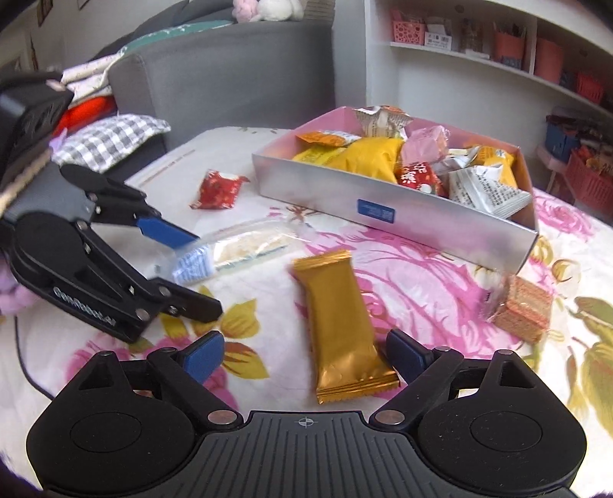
**Question:** How far away does the spot at pixel column 346, row 372 sit from the point where this was shot?
**Answer:** around 13.9 cm

**Question:** Estimate, in the real 3D scene, the distance from the grey sofa at column 230, row 73 to the snack box at column 387, row 207.
**Answer:** around 58.9 cm

**Question:** Which object, the spot at pixel column 193, row 33 or the grey sofa at column 230, row 73, has more distance to the camera?
**Answer:** the grey sofa at column 230, row 73

**Question:** Tell me the distance between the camera and the gold bar at column 341, row 322.
**Answer:** around 15.9 cm

**Question:** I want to know how far the spot at pixel column 390, row 58 is from the camera.
**Answer:** around 74.9 cm

